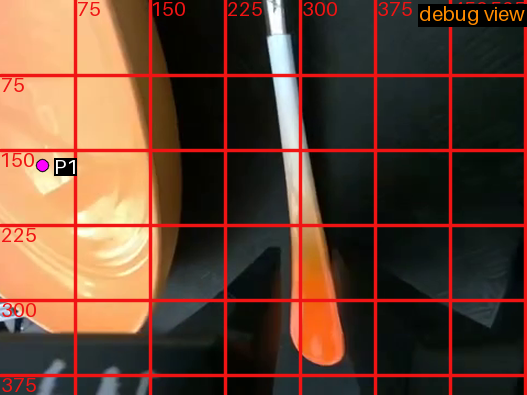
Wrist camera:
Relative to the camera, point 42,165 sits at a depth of 175 mm.
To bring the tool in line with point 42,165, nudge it left.
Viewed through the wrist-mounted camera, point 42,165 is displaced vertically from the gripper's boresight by 10 mm up.
